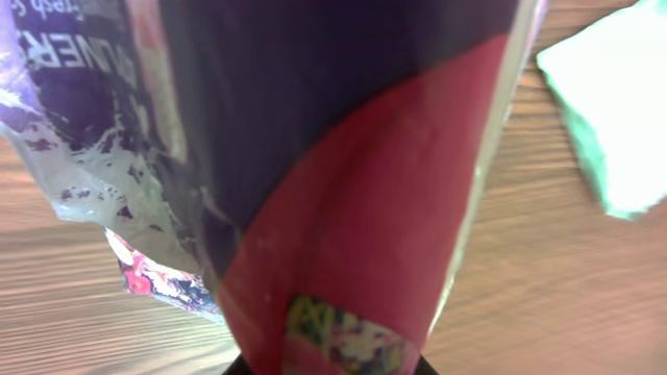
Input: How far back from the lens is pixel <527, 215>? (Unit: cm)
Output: 24.2 centimetres or so.
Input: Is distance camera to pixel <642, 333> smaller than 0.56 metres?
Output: Yes.
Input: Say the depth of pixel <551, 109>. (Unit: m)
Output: I'd estimate 0.225 metres.
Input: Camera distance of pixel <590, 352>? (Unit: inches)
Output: Roughly 11.6 inches from the viewpoint.
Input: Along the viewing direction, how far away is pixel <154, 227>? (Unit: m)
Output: Roughly 0.157 metres.
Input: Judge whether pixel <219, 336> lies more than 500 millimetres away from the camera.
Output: No.
